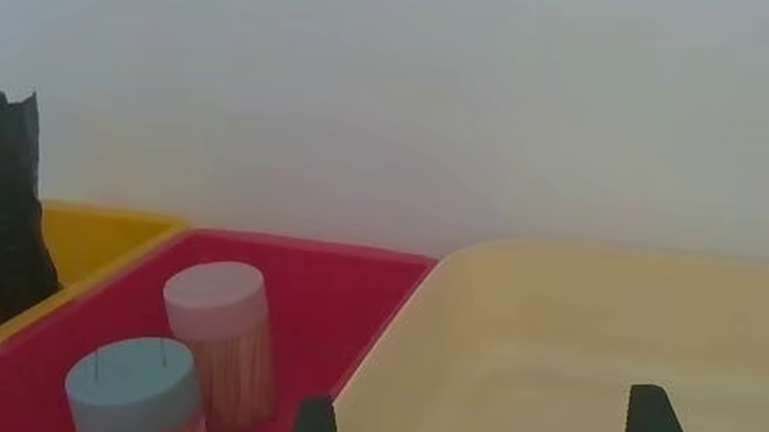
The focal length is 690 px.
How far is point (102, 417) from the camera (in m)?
0.27
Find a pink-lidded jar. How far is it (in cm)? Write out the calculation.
Position in the image: (215, 299)
Edge pixels: (208, 264), (242, 429)
Apparent span = √((242 - 208)² + (429 - 264)²) = 168 px
True span ≈ 9.0 cm
Depth = focal length × true span / apparent span = 690 × 9.0 / 168 = 37.0 cm
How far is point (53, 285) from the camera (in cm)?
43.4
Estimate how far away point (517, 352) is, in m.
0.43
